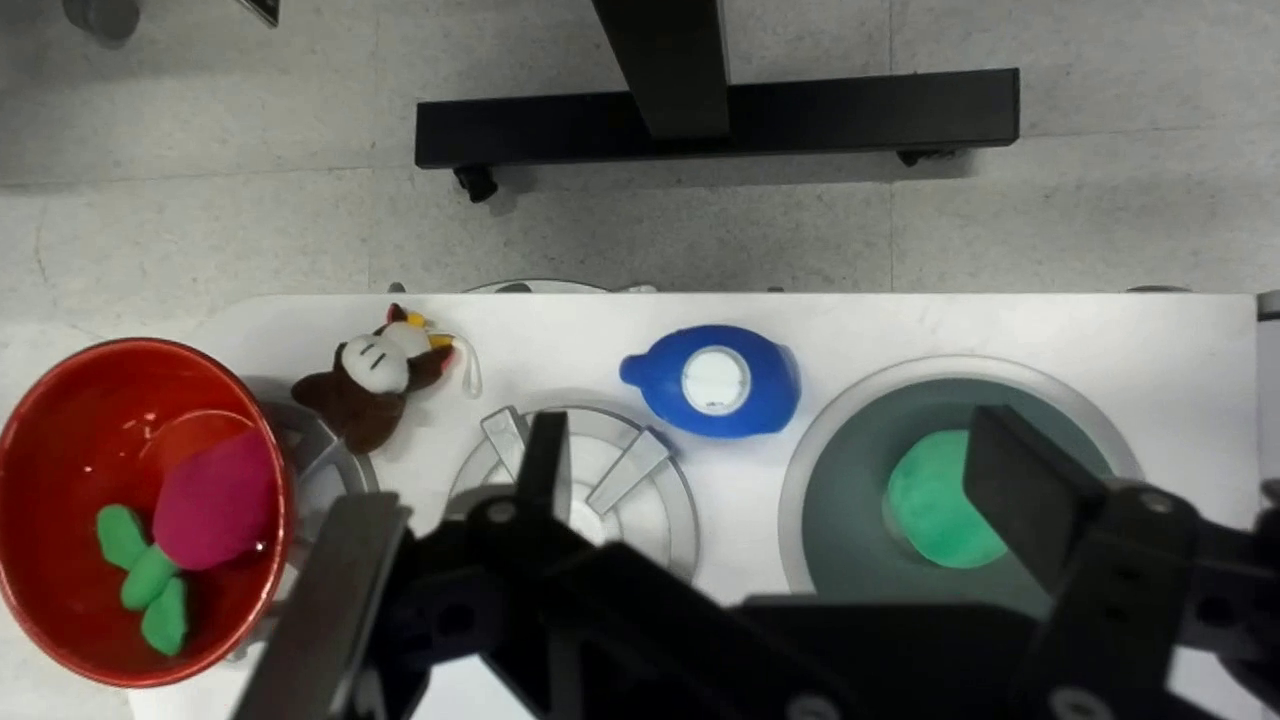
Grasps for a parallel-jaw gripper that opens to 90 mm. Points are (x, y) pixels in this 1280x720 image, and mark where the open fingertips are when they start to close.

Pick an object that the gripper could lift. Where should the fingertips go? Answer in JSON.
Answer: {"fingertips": [[707, 461], [708, 303]]}

